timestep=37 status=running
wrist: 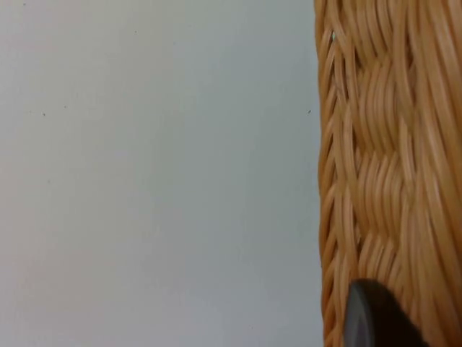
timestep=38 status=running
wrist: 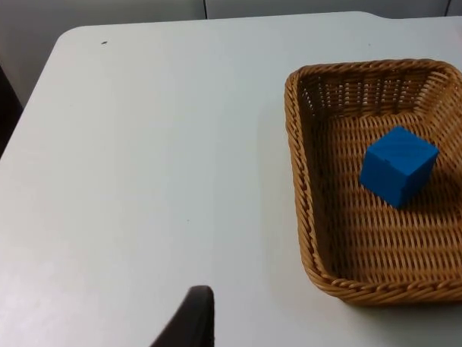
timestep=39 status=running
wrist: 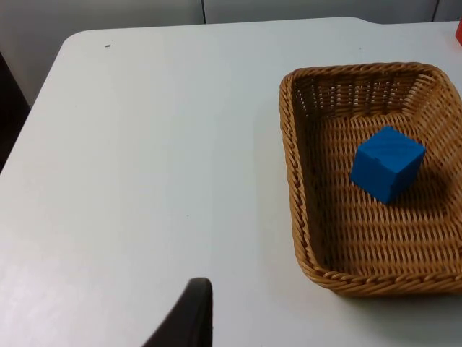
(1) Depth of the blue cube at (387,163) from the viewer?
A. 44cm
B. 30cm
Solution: A.
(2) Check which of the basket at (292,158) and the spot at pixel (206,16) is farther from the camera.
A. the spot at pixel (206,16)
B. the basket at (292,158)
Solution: A.
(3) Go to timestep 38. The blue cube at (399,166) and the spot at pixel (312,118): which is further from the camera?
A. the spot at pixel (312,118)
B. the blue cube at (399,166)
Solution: A.
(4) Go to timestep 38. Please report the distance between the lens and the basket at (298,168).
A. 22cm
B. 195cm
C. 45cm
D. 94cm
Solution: C.
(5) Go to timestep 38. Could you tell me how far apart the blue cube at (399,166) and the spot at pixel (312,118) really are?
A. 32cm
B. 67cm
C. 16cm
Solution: C.
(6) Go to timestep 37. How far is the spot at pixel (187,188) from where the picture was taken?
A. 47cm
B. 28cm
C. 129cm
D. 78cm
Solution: B.
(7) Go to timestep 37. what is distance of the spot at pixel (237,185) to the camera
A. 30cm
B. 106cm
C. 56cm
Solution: A.
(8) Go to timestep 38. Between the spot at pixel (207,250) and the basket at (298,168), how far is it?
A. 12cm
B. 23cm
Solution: A.
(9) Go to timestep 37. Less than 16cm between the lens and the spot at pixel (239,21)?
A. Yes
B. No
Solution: B.
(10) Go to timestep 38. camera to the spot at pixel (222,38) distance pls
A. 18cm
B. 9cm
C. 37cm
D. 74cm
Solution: D.
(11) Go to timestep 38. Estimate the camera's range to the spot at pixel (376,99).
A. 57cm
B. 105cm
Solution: A.
